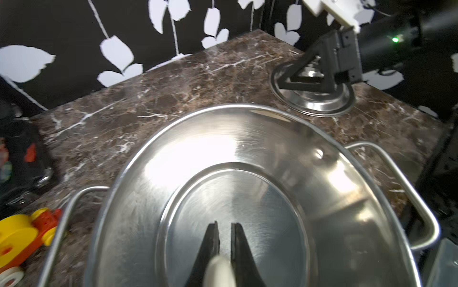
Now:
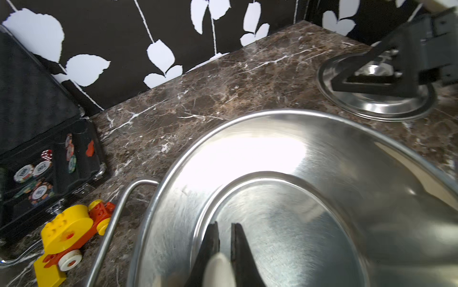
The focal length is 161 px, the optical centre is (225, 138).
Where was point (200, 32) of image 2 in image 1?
[160, 32]
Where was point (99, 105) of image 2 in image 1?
[41, 104]
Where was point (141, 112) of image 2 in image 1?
[95, 112]
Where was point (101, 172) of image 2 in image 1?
[46, 178]
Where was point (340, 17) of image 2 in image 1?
[288, 29]
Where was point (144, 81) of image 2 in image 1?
[98, 79]
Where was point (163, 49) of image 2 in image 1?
[120, 46]
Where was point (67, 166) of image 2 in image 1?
[0, 175]
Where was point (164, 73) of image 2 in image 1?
[122, 71]
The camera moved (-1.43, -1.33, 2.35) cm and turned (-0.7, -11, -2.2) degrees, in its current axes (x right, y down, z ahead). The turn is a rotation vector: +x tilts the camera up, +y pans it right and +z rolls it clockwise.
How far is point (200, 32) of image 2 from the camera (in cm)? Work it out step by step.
Match in image 1: (160, 32)
Lens distortion: small, but non-square pixels can throw off triangulation
Depth by eye ≈ 53.9 cm
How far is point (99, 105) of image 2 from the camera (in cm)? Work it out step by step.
Match in image 1: (41, 104)
Lens distortion: small
Without the rotation = (41, 104) rotated by (0.7, 11, 2.2) degrees = (101, 102)
Parallax in y = 102 − 105 = -3 px, too small to triangulate
Depth by eye ≈ 51.3 cm
